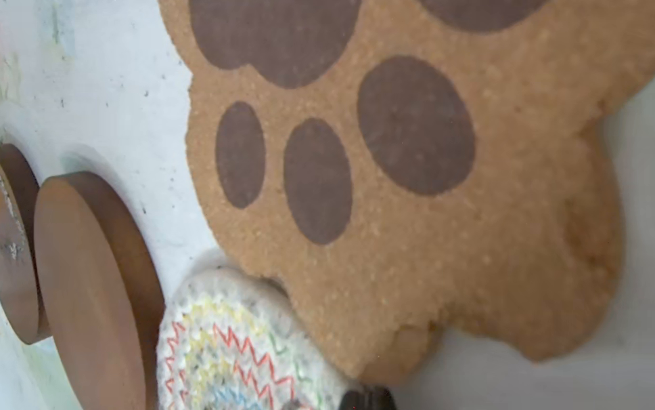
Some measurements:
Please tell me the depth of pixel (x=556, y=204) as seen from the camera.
6.2 centimetres
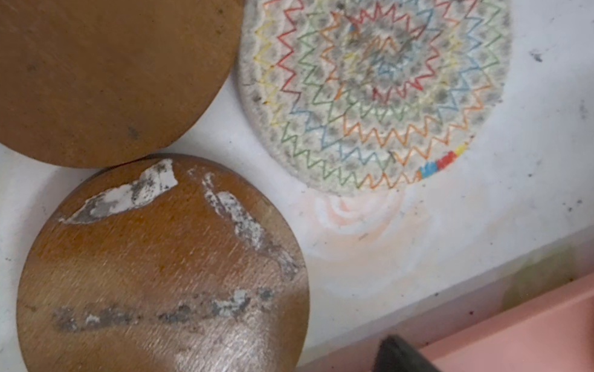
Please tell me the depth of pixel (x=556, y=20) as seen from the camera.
19.1 centimetres
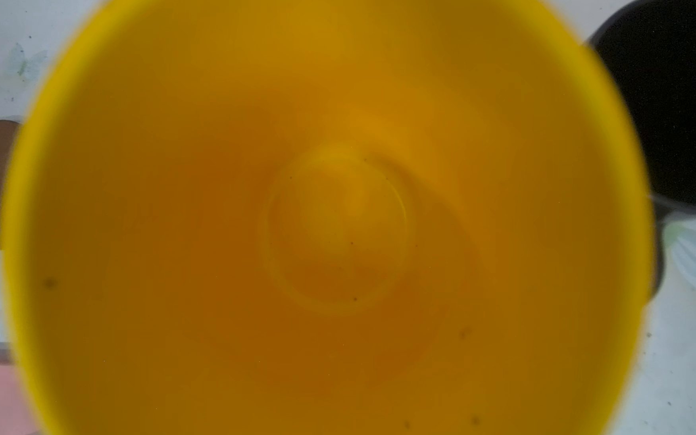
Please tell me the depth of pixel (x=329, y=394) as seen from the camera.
7.6 centimetres
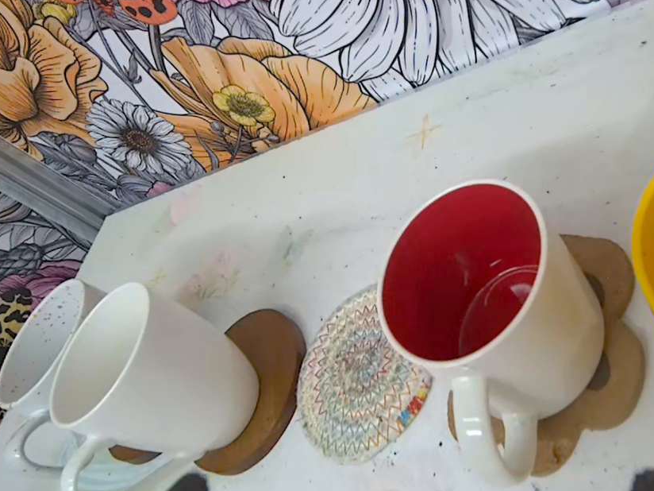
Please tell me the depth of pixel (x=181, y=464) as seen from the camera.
42.2 centimetres
